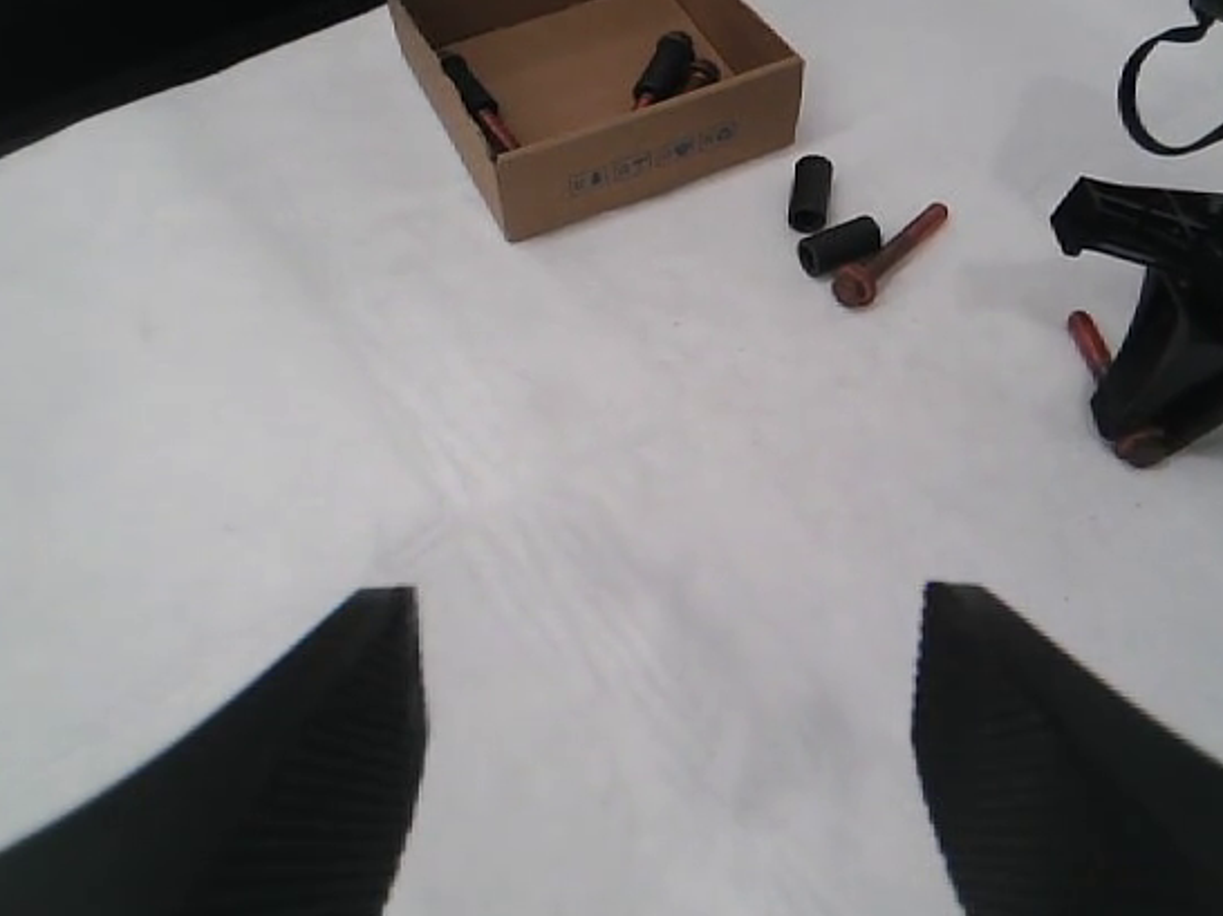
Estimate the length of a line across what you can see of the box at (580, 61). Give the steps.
Actual size ≈ 16.0 cm
Opposite edges: (436, 111), (747, 4)
Size in the image = √((747 - 436)² + (111 - 4)²) = 329 px
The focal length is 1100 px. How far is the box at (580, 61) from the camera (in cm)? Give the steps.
Depth = focal length · actual size / size in the image = 1100 · 16.0 / 329 = 53.5 cm
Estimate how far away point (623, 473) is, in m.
0.439
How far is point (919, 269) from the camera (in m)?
0.497
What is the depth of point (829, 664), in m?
0.395
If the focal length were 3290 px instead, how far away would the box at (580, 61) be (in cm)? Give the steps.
Depth = focal length · actual size / size in the image = 3290 · 16.0 / 329 = 160.0 cm
